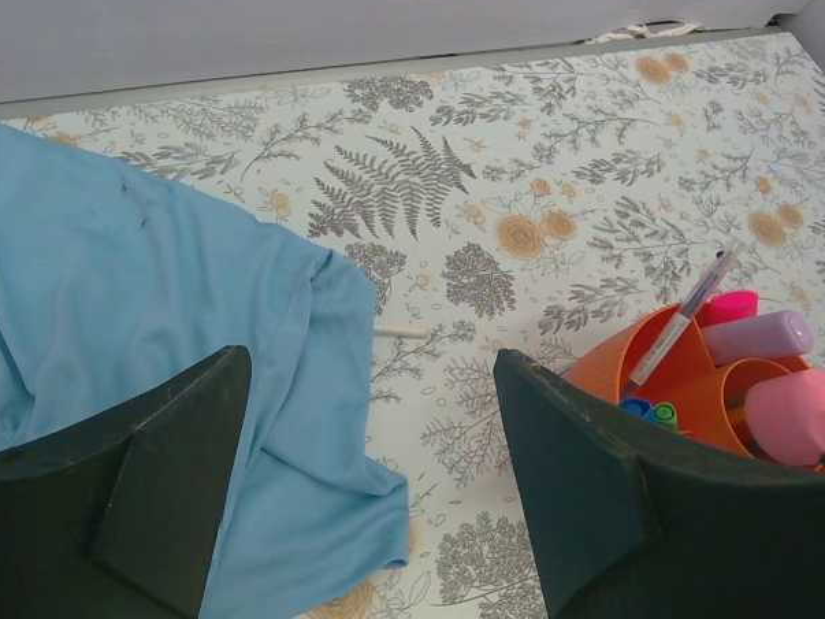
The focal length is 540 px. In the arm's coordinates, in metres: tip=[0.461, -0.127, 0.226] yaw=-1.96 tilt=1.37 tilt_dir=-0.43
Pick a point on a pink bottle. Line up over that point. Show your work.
Pink bottle: at (777, 334)
Where the gripper would land: (302, 472)
Error right in the picture: about 0.223 m
Error up in the picture: about 0.056 m
Picture right, in the arm's axes = (cos(yaw), sin(yaw)) = (cos(-1.96), sin(-1.96)) = (-0.379, -0.925)
Picture up, in the arm's axes = (-sin(yaw), cos(yaw)) = (0.925, -0.379)
Move = error right * picture right + error up * picture up = 0.223 * (-0.379, -0.925) + 0.056 * (0.925, -0.379) = (-0.033, -0.227) m
Goal = tip + move = (0.461, -0.127) + (-0.033, -0.227) = (0.428, -0.354) m
Length of the move = sqrt((-0.033)^2 + (-0.227)^2) = 0.229 m
Lined up before the move (within 0.02 m)? 0.229 >= 0.02, so no
